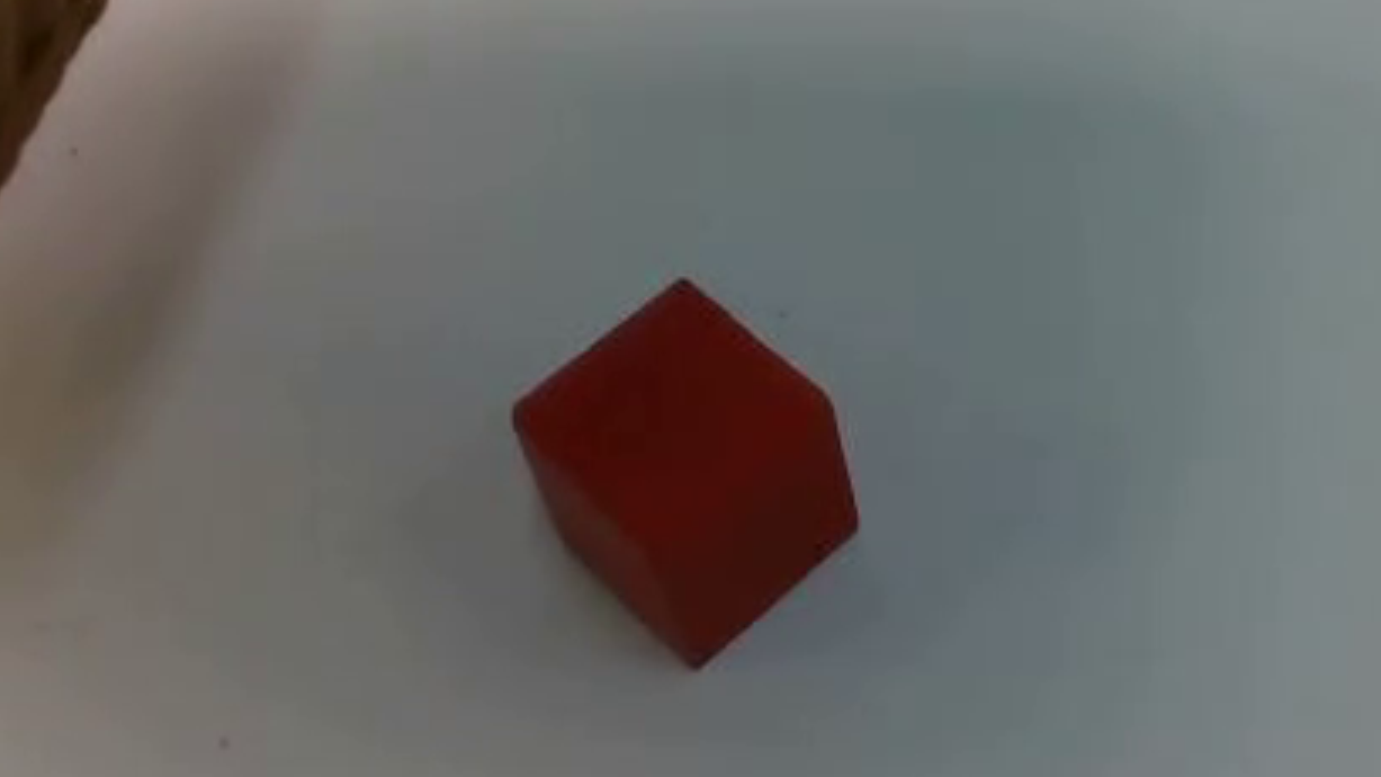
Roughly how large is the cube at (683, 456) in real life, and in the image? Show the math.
Real span ≈ 6.8 cm
Opposite edges: (588, 348), (796, 583)
Span in the image = √((796 - 588)² + (583 - 348)²) = 314 px
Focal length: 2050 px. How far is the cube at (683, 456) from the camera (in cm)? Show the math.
Depth = focal length × real span / span in the image = 2050 × 6.8 / 314 = 44.4 cm
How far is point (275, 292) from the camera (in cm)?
51.7
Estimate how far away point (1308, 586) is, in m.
0.440
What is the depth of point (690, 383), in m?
0.424
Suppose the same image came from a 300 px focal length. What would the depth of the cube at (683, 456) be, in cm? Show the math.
Depth = focal length × real span / span in the image = 300 × 6.8 / 314 = 6.5 cm
